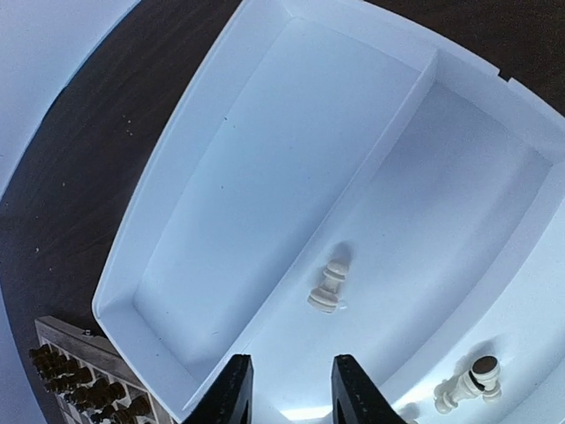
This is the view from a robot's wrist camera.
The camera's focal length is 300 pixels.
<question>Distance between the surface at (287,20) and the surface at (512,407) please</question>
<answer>About 27.4 centimetres, straight-line.</answer>
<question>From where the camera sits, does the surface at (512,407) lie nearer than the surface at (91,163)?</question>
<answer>yes</answer>
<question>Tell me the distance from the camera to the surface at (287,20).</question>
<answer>16.6 centimetres from the camera.</answer>
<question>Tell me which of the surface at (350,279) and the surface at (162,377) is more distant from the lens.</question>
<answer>My answer is the surface at (162,377).</answer>
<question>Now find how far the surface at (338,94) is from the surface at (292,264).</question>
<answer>Looks like 9.9 centimetres.</answer>
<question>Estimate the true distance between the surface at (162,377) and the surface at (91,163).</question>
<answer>Roughly 21.7 centimetres in a straight line.</answer>
